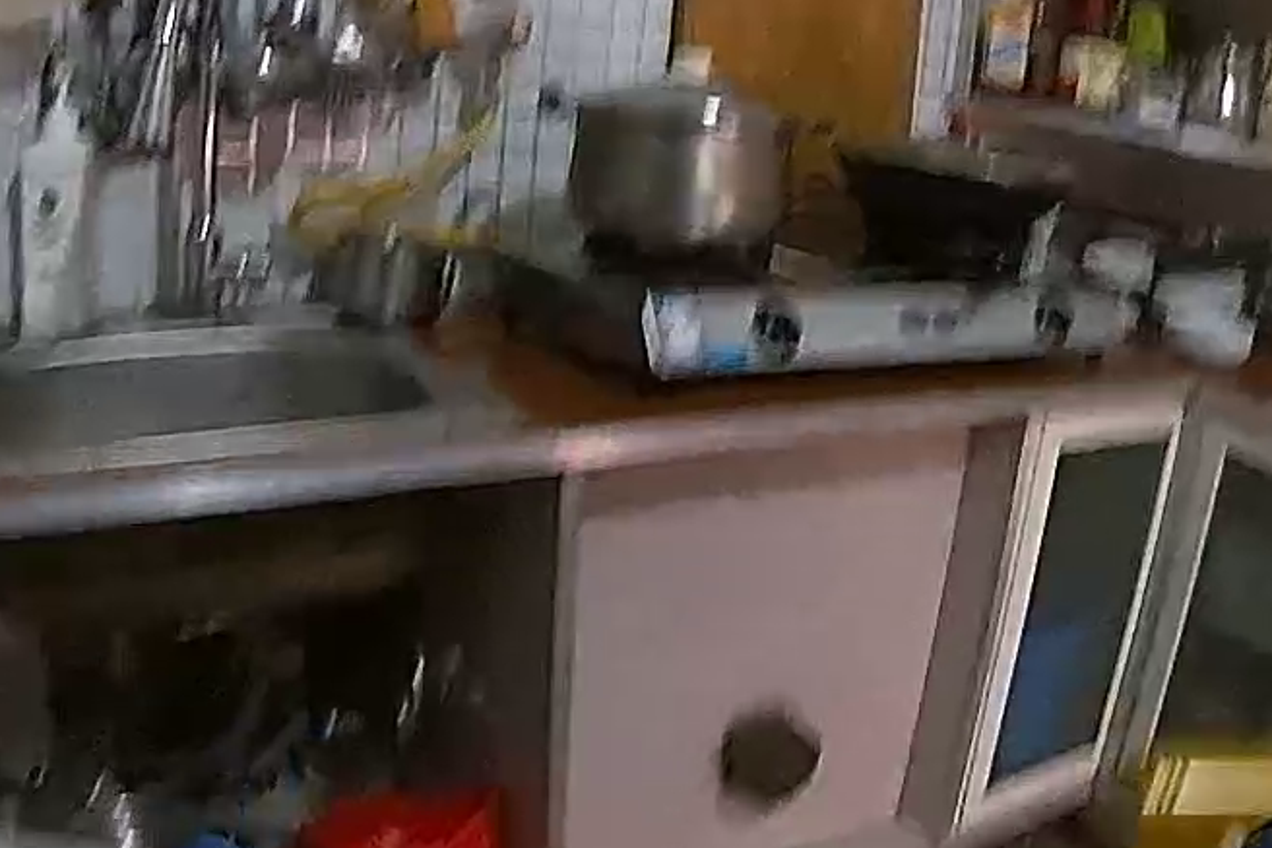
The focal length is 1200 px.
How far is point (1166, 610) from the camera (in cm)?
158.6
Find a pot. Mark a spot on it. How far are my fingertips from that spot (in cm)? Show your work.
Where the fingertips would meet: pixel (731, 812), depth ≈ 13.1 cm
Pot: pixel (675, 169), depth ≈ 119.9 cm
Ahead = object depth − fingertip depth = 119.9 − 13.1 = 106.8 cm
Right of the fingertips ≈ -6.0 cm
Down from the fingertips ≈ -37.2 cm
Total distance = √(ahead² + right² + down²) = √(106.8² + (-6.0)² + (-37.2)²) = 113.3 cm
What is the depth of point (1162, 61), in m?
1.793
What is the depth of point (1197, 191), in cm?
198.3
